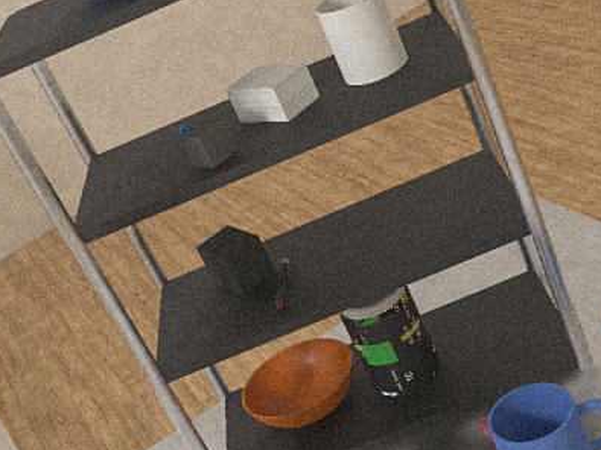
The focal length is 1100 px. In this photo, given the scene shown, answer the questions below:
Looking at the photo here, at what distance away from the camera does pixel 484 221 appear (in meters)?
1.14

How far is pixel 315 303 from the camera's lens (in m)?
1.14

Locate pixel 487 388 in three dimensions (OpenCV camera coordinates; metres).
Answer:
(0.206, 0.180, 1.198)

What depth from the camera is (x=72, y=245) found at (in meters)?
1.07

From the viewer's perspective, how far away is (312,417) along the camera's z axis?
1238 mm

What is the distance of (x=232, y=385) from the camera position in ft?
9.65

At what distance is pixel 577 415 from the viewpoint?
1013 millimetres

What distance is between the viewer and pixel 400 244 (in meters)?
1.17

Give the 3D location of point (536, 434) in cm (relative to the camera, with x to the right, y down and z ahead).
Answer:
(23.7, 21.0, 108.9)

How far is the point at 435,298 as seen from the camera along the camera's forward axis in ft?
4.66

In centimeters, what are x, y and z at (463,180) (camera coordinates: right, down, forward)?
(18.5, -5.1, 124.1)

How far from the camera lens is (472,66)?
3.349 ft
